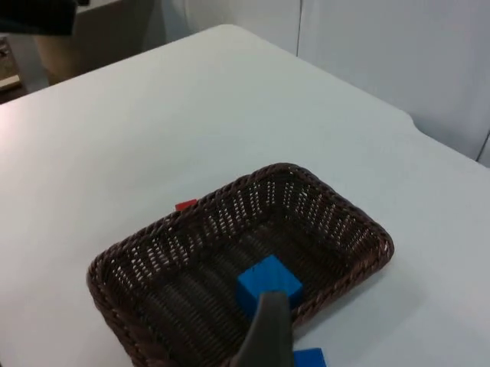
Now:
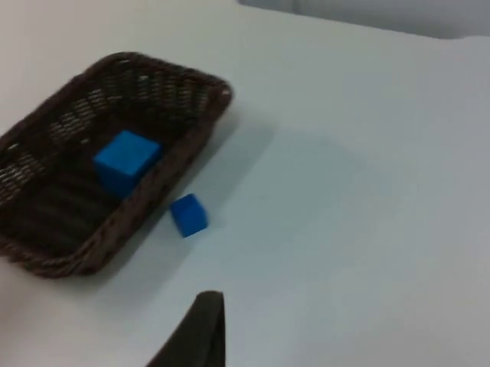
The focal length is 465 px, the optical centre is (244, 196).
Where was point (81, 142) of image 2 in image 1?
[228, 237]
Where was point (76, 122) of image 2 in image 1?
[230, 218]
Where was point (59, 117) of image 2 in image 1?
[217, 211]
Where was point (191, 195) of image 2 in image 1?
[319, 350]
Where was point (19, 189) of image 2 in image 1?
[160, 269]
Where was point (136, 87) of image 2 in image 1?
[295, 201]
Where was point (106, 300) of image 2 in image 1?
out of view
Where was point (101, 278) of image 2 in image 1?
out of view
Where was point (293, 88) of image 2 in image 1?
[455, 251]
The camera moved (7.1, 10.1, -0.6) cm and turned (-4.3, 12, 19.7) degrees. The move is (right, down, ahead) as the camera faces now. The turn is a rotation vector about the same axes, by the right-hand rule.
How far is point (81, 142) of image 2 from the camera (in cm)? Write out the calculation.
In image 1: (228, 237)
Lens distortion: small
Without the rotation = (228, 237) rotated by (4.3, -12, -19.7) degrees = (140, 223)
Shift in y = 223 - 142 = 81 px
Pixels from centre = 223 - 196 = 27 px
Depth = (focal length * move down - pixels from centre * move ahead) / shift = (465 * 10.1 - 27 * (-0.6)) / 81 = (4696.5 - (-16.2)) / 81 = 4712.7 / 81 = 58.2 cm
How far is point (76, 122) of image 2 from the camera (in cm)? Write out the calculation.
In image 1: (230, 218)
Lens distortion: small
Without the rotation = (230, 218) rotated by (4.3, -12, -19.7) degrees = (135, 204)
Shift in y = 204 - 122 = 82 px
Pixels from centre = 204 - 196 = 8 px
Depth = (focal length * move down - pixels from centre * move ahead) / shift = (465 * 10.1 - 8 * (-0.6)) / 82 = (4696.5 - (-4.8)) / 82 = 4701.3 / 82 = 57.3 cm
